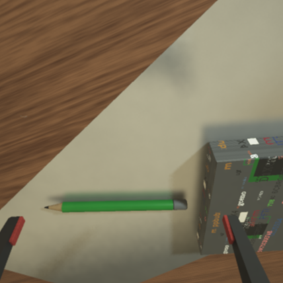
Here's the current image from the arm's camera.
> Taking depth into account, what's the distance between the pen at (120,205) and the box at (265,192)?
~132 mm
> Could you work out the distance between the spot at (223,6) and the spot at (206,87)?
~49 mm
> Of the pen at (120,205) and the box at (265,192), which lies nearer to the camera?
the box
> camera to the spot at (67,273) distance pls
~360 mm
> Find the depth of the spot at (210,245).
~258 mm
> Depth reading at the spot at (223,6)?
~127 mm
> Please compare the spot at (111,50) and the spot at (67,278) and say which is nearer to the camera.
the spot at (111,50)
